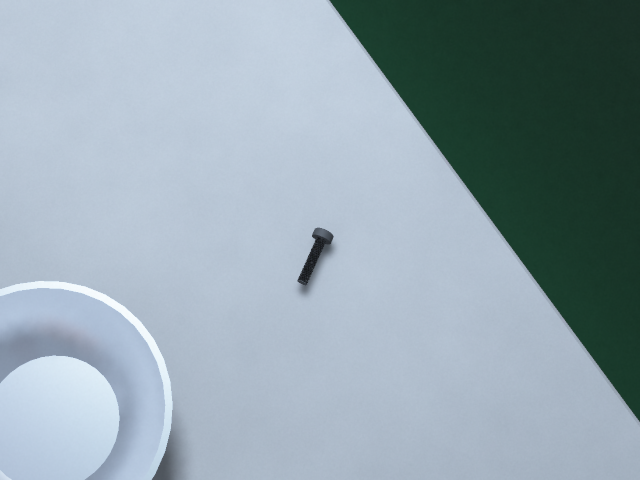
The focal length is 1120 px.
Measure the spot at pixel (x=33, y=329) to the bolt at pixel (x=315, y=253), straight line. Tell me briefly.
About 0.129 m apart.

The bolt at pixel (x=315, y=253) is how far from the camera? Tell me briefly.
Depth: 0.506 m.

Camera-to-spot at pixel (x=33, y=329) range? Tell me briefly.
Estimated at 0.489 m.

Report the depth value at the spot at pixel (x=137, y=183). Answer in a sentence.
Its depth is about 0.523 m.

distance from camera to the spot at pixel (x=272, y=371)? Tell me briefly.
Estimated at 0.497 m.

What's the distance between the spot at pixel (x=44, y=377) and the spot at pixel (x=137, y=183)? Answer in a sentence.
It's about 0.099 m.

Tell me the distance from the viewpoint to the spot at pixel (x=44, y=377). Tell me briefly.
About 0.491 m from the camera.

